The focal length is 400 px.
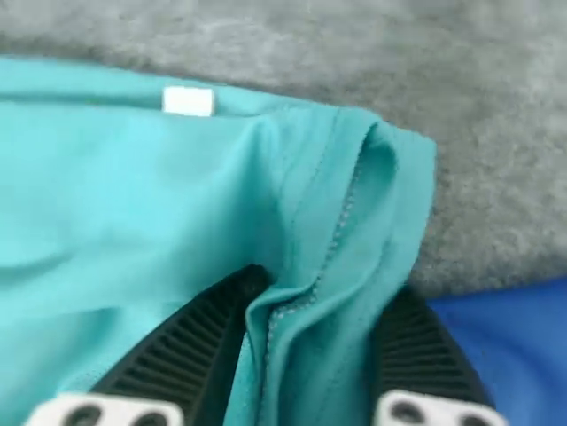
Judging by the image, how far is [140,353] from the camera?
0.290 ft

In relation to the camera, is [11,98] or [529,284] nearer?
[11,98]

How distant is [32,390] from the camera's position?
0.129 metres

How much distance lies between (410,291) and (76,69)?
0.119 m

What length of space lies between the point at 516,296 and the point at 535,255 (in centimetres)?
2.3

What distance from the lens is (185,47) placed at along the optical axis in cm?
12.5

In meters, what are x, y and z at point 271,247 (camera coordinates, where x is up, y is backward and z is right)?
(-0.011, -0.127, -0.007)

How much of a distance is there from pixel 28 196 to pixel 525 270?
163mm

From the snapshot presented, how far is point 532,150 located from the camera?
0.135 metres

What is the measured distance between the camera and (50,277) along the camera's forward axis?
123mm

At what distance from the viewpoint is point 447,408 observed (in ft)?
0.238

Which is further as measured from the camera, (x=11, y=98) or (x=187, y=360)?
(x=11, y=98)

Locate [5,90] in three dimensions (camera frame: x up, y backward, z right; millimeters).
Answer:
(37, -118, -85)

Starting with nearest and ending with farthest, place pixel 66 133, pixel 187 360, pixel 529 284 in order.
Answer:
pixel 187 360, pixel 66 133, pixel 529 284

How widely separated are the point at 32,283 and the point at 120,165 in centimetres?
4.5

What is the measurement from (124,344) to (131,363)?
0.162 ft

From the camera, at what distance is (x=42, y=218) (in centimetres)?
12.1

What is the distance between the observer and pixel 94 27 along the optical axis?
0.124m

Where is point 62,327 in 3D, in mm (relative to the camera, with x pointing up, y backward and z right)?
(-36, -127, -73)

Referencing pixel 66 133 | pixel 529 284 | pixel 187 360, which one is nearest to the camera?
pixel 187 360

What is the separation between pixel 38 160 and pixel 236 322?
76mm

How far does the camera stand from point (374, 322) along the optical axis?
0.105 meters

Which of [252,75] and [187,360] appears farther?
[252,75]
